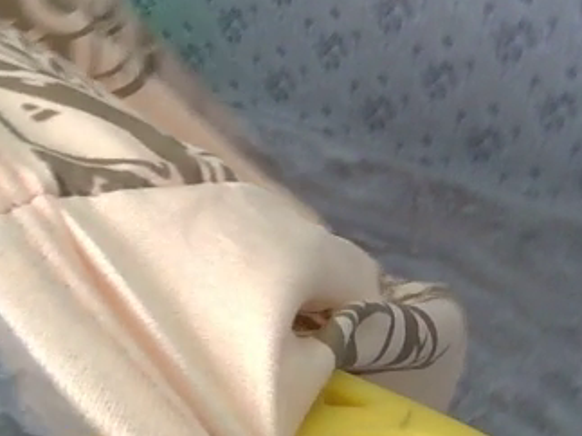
- Compute the depth of the spot at pixel <137, 317> in camera coordinates. No need to be exact. Spell it out.
- Three inches
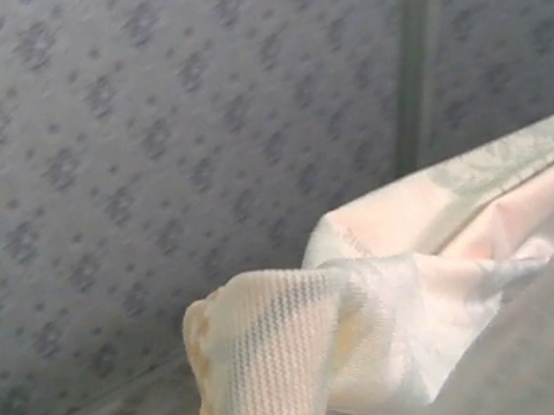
- Compute the depth of the spot at pixel <37, 49> in camera coordinates. No need to be exact. Spell it out.
- Twenty-three inches
